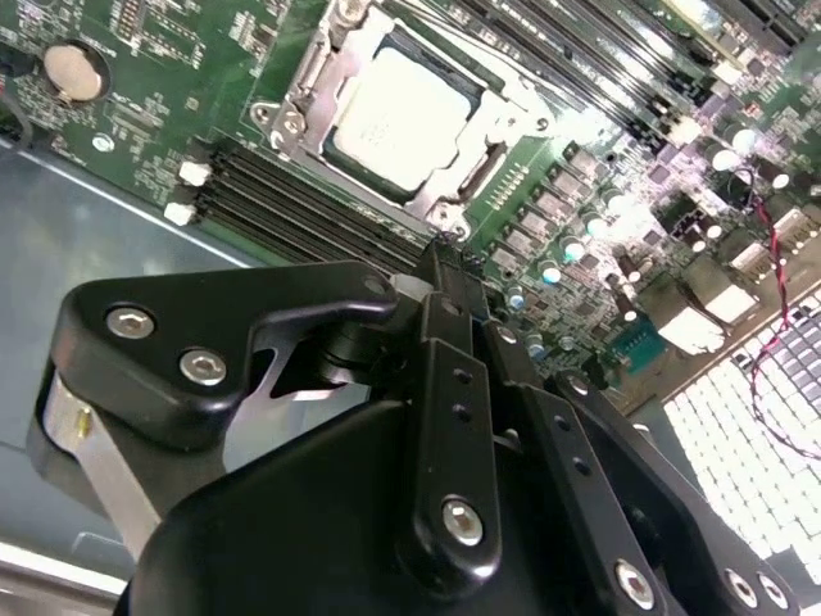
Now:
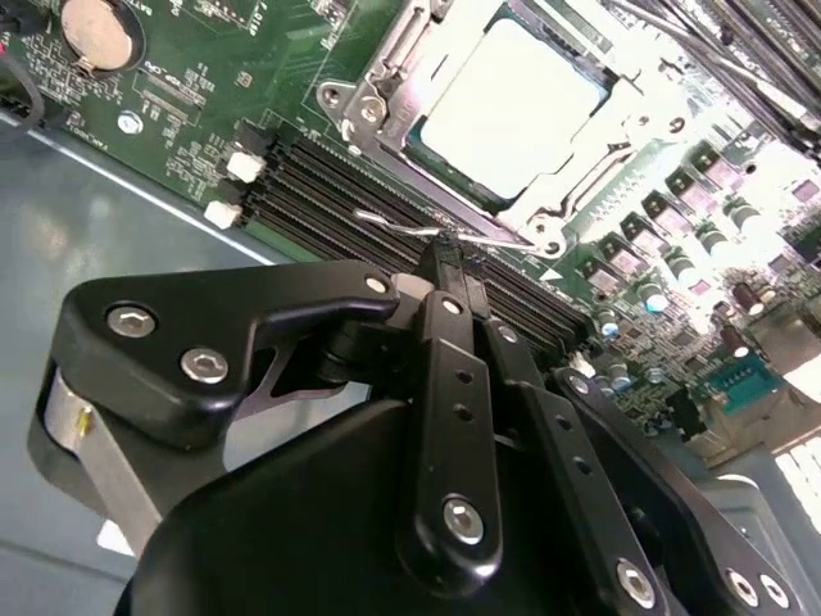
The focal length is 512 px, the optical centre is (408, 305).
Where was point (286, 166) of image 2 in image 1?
[230, 172]
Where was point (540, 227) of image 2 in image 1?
[444, 214]
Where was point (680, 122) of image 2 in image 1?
[544, 122]
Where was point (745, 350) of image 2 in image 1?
[633, 315]
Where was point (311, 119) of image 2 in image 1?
[248, 134]
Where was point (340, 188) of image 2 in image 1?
[275, 188]
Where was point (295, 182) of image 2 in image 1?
[238, 185]
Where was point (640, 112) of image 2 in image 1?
[508, 115]
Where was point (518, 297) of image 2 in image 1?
hidden
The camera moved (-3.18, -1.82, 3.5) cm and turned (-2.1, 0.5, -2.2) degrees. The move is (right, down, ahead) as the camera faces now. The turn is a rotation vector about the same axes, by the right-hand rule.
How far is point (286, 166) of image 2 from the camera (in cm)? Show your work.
In image 1: (230, 172)
Lens distortion: small
Corrected for the turn = (230, 172) rotated by (2.1, -0.5, 2.2) degrees = (229, 144)
Parallax in x = 229 - 286 = -57 px
Pixels from centre = 229 - 408 = -179 px
Depth = (focal length * move right - pixels from centre * move ahead) / parallax = (512 * (-3.18) - (-179) * 3.5) / (-57) = (-1628.16 - (-626.5)) / (-57) = -1001.66 / (-57) = 17.6 cm
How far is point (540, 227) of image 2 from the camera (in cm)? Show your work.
In image 1: (444, 214)
Lens distortion: small
Corrected for the turn = (444, 214) rotated by (2.1, -0.5, 2.2) degrees = (444, 196)
Parallax in x = 444 - 540 = -96 px
Pixels from centre = 444 - 408 = 36 px
Depth = (focal length * move right - pixels from centre * move ahead) / parallax = (512 * (-3.18) - 36 * 3.5) / (-96) = (-1628.16 - 126) / (-96) = -1754.16 / (-96) = 18.3 cm
